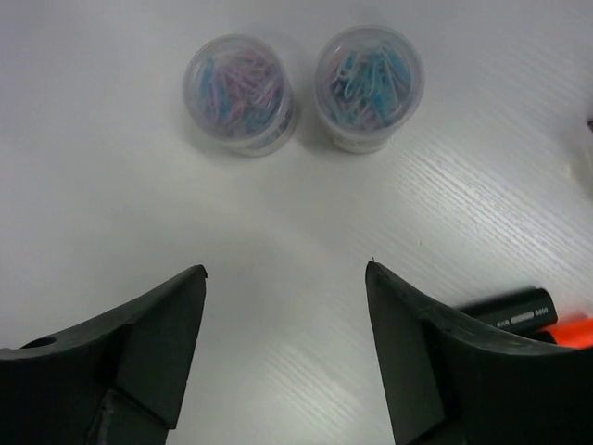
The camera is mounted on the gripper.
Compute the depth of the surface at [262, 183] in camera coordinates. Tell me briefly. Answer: The surface at [262, 183] sits 9.8 inches from the camera.
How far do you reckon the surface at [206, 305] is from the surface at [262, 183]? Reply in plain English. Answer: Straight-line distance, the surface at [206, 305] to the surface at [262, 183]: 3.7 inches.
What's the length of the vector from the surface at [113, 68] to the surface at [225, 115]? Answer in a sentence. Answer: The distance separating the surface at [113, 68] and the surface at [225, 115] is roughly 4.6 inches.
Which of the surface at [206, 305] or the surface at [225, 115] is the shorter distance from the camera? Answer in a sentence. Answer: Comparing the surface at [206, 305] with the surface at [225, 115], the nearer to the camera is the surface at [225, 115].
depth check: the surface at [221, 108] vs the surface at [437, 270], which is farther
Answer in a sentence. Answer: Measured from the camera, the farther of the surface at [221, 108] and the surface at [437, 270] is the surface at [437, 270].
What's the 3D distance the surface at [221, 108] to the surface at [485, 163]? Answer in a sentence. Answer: Between the surface at [221, 108] and the surface at [485, 163], the distance is 6.6 inches.
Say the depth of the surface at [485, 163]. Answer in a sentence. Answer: The camera sees the surface at [485, 163] at a depth of 9.2 inches.
